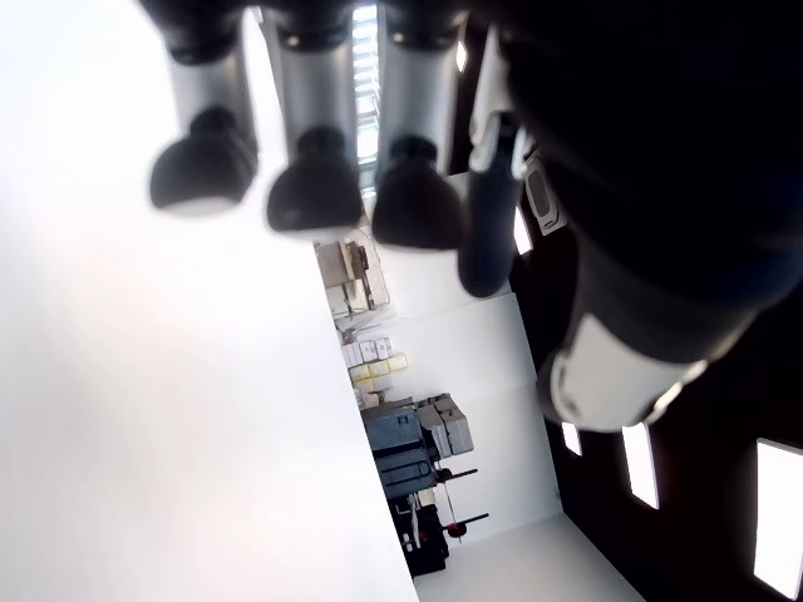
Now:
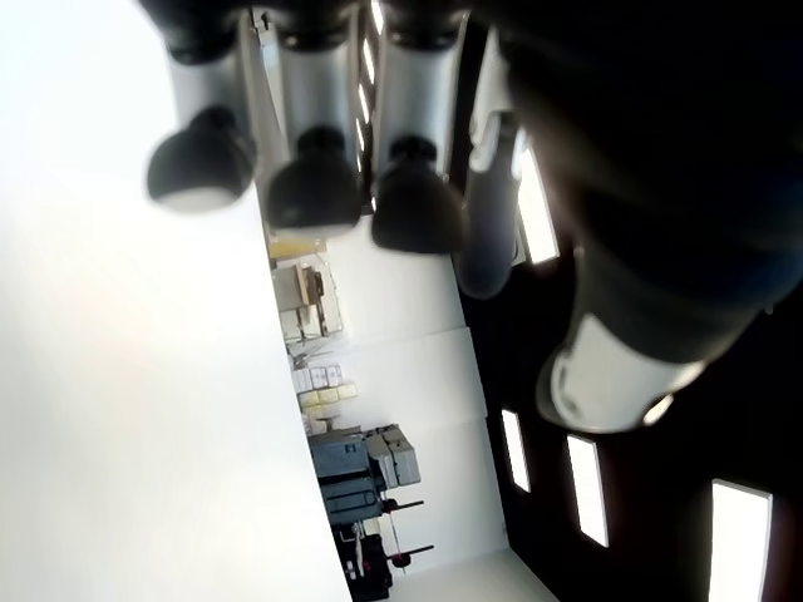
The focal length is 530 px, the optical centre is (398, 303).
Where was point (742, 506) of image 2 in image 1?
[787, 466]
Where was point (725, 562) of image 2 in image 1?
[770, 522]
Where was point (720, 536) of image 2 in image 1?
[765, 496]
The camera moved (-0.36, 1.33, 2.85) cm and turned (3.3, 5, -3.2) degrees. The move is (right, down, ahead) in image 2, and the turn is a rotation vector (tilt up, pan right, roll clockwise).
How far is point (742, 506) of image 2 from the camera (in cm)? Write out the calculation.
Same point in image 1: (787, 466)
Lens distortion: too large to triangulate
Estimated depth ~ 226.9 cm
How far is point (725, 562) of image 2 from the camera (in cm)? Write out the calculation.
Same point in image 1: (770, 522)
Lens distortion: too large to triangulate
Estimated depth ~ 234.9 cm
